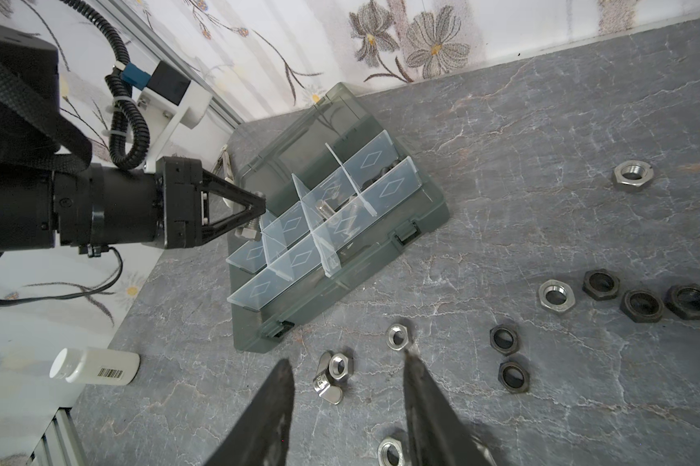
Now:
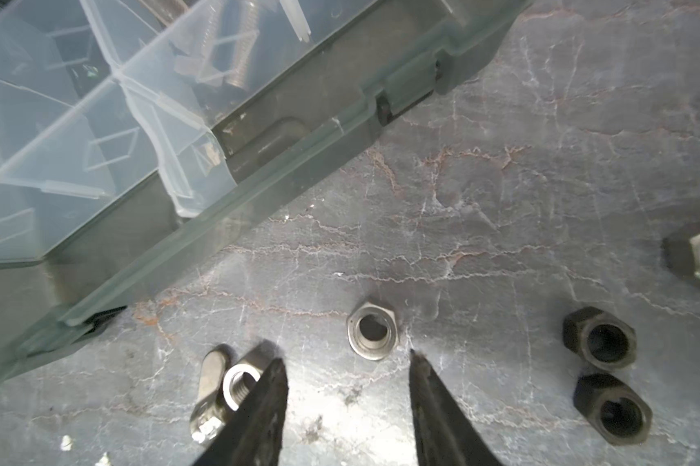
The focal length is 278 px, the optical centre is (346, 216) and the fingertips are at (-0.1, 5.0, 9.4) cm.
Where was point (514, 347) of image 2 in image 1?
[468, 349]
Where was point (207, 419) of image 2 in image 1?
[321, 381]
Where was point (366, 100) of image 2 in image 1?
[388, 236]
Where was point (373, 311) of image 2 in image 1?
[399, 330]
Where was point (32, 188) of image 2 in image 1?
[274, 272]
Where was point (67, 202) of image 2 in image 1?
[279, 281]
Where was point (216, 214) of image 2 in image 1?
[336, 277]
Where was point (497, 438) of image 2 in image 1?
[461, 401]
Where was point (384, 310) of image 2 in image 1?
[403, 327]
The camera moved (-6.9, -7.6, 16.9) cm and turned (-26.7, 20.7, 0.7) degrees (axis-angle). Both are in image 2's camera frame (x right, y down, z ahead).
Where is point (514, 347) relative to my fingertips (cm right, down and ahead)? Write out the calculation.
Same point in image 1: (468, 349)
Lens distortion: small
With the camera's turn undone = (468, 349) rotated by (26.7, -20.7, -0.7) degrees = (354, 204)
Shift in x = 354 - 514 = -160 px
Pixels from centre = 354 - 346 = 8 px
Depth = (focal length × move right - pixels from centre × move ahead) / shift = (278 × (-6.9) - 8 × 16.9) / (-160) = (-1918.2 - 135.2) / (-160) = -2053.4 / (-160) = 12.8 cm
Right of the camera ≈ 7.7 cm
Down from the camera ≈ 5.7 cm
From the fingertips = (right, down, depth) - fingertips = (7.7, 5.7, 12.8) - (-0.1, 5.0, 9.4) = (7.8, 0.7, 3.4) cm
Between the fingers? no
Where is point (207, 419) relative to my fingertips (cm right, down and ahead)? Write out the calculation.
Same point in image 1: (321, 381)
Lens distortion: small
With the camera's turn undone = (321, 381) rotated by (26.7, -20.7, -0.7) degrees = (223, 243)
Shift in y = 243 - 419 = -176 px
Pixels from centre = 243 - 216 = 27 px
Depth = (focal length × move down - pixels from centre × move ahead) / shift = (278 × (-7.6) - 27 × 16.9) / (-176) = (-2112.8 - 456.3) / (-176) = -2569.1 / (-176) = 14.6 cm
Right of the camera ≈ -7.4 cm
Down from the camera ≈ 10.1 cm
From the fingertips = (right, down, depth) - fingertips = (-7.4, 10.1, 14.6) - (-0.1, 5.0, 9.4) = (-7.3, 5.1, 5.2) cm
Between the fingers? no
